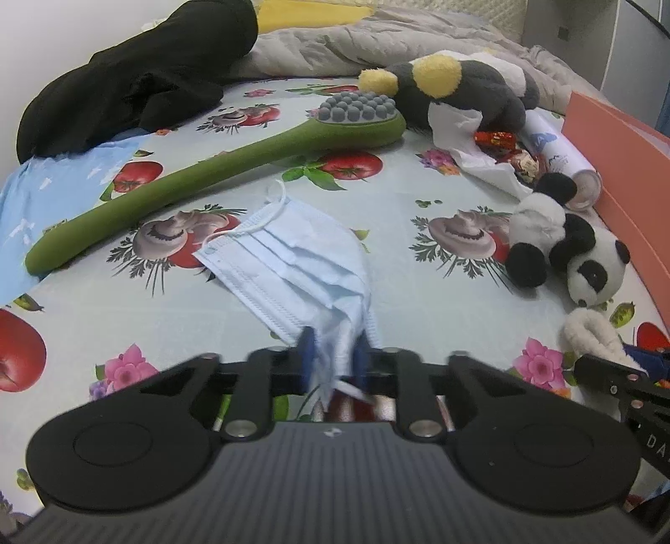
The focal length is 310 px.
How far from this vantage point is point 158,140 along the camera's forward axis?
1.218 ft

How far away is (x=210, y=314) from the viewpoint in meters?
0.18

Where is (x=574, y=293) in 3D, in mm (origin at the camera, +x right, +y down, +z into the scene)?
(170, 22, 173)

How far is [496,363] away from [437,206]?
154mm

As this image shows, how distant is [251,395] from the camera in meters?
0.07

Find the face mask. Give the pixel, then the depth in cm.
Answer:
(292, 260), 20.0 cm

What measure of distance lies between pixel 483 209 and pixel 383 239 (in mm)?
113

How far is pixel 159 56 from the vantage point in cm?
36.1

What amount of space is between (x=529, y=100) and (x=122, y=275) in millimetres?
565

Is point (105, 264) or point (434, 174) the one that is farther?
point (434, 174)

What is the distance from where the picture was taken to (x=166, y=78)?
36.3 cm

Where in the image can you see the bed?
[418,260]

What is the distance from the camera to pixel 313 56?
0.55 metres

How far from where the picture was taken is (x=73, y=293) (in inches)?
7.29

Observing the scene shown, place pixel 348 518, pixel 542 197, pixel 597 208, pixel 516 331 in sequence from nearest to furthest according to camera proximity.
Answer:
pixel 348 518 → pixel 516 331 → pixel 542 197 → pixel 597 208

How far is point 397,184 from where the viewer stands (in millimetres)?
290

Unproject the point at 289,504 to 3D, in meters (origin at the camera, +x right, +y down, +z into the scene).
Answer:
(-0.007, 0.039, 0.039)

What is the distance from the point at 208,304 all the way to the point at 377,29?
1016 millimetres

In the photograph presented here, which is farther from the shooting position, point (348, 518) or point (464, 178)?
point (464, 178)
